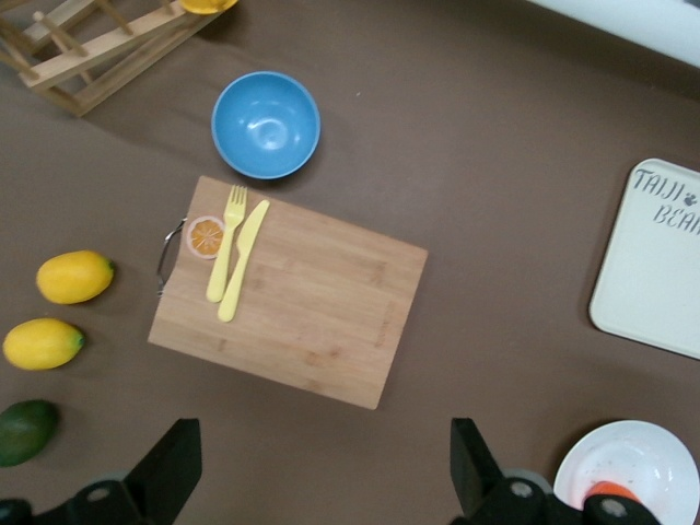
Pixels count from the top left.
1. Estimate the distance between the camera and point (572, 38).
about 0.613 meters
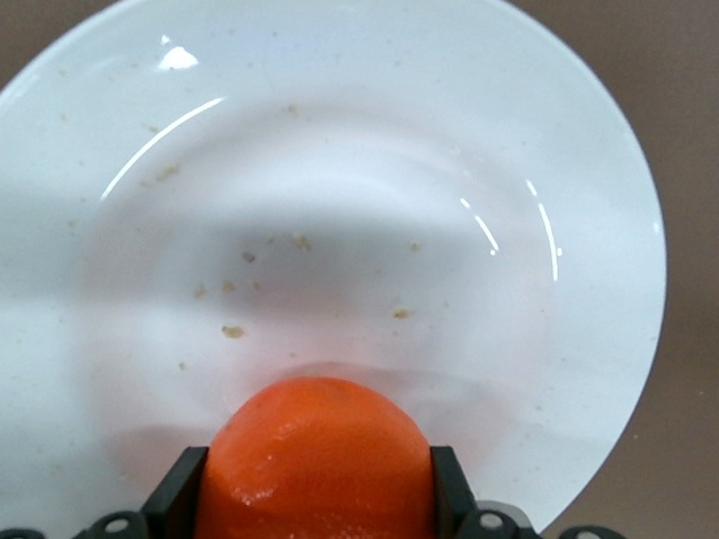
2. Estimate the distance between the camera and point (568, 84).
about 0.146 meters
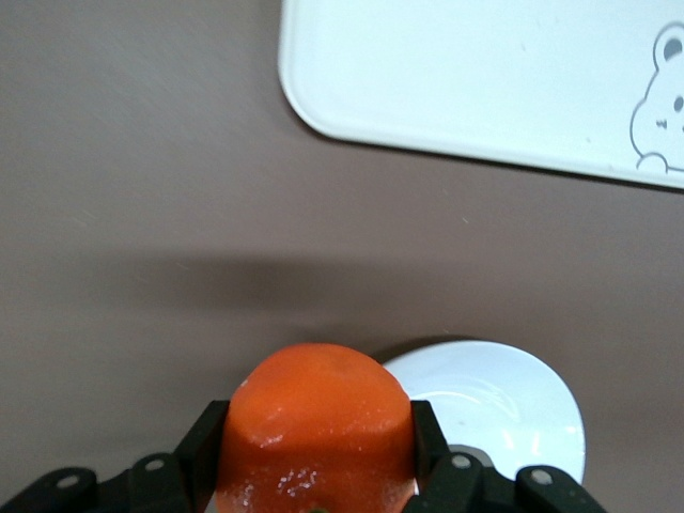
3. Estimate the distance between the camera and point (546, 77).
about 0.271 meters
